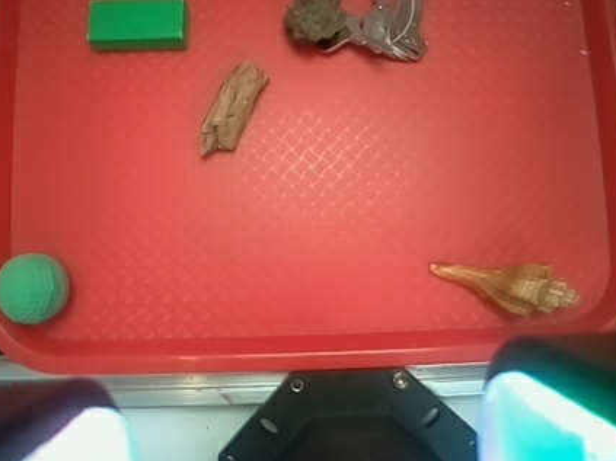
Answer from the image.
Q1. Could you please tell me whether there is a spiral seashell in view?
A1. Yes, there is.

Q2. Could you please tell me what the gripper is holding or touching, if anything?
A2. The gripper doesn't appear to be holding or touching anything.

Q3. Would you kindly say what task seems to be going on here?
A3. It looks like a robot or hand-held gripper is being positioned to pick up or sort small objects, though the exact task isn't clear.

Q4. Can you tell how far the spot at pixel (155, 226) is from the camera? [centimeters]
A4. The depth is 30.8 cm.

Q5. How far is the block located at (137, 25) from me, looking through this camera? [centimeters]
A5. It's 31.1 cm away.

